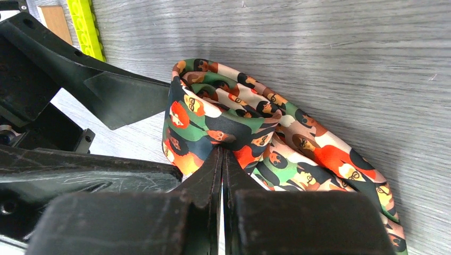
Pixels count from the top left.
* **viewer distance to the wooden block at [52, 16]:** 11.6 inches
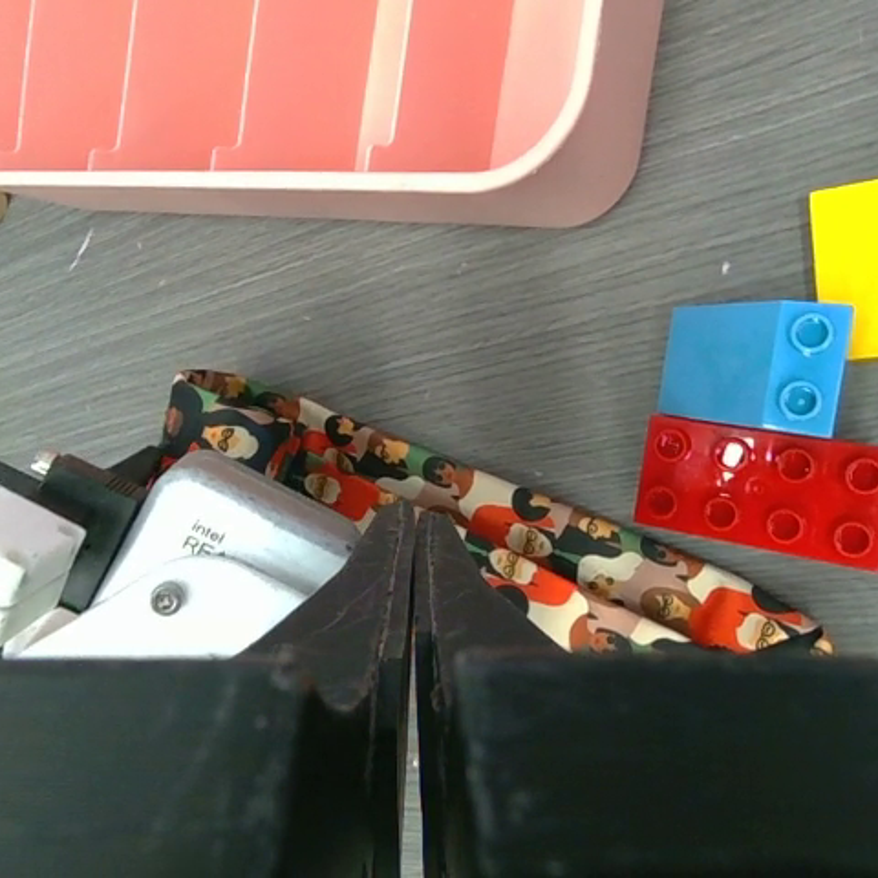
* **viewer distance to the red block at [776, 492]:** 8.2 inches
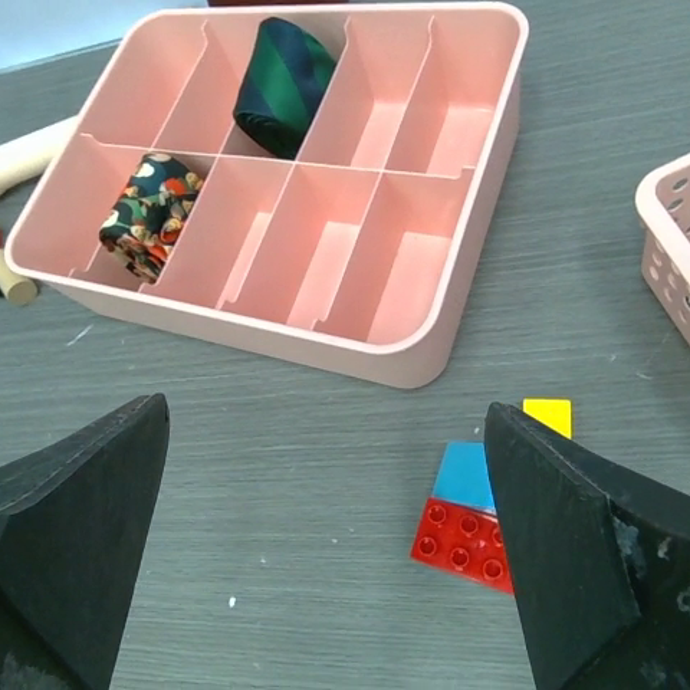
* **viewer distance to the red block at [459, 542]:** 11.8 inches
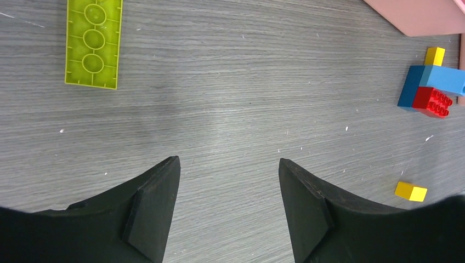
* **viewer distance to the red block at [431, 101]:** 13.0 inches
